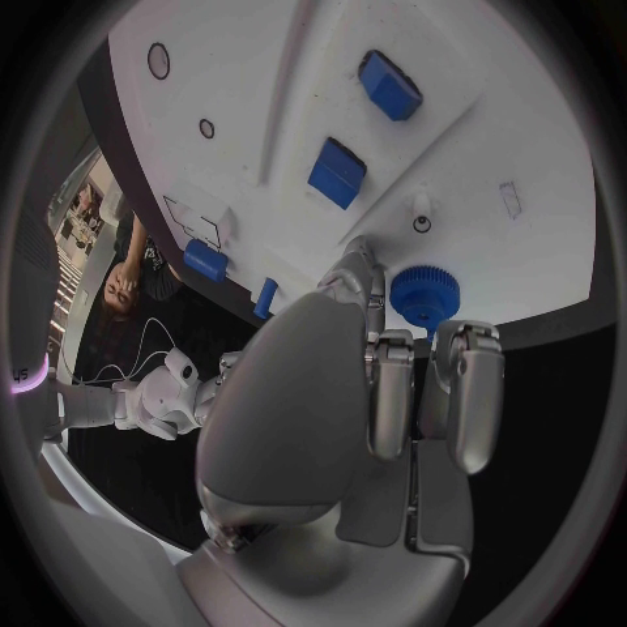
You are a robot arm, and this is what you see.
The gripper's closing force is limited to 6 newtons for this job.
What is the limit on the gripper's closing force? 6 newtons
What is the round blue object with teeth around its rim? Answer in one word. Gear
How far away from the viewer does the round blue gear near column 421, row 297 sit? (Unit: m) approximately 0.118 meters
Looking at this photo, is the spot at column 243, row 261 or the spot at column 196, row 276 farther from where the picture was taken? the spot at column 196, row 276
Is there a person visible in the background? Yes, on the left
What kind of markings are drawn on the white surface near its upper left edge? Dark circle outlines
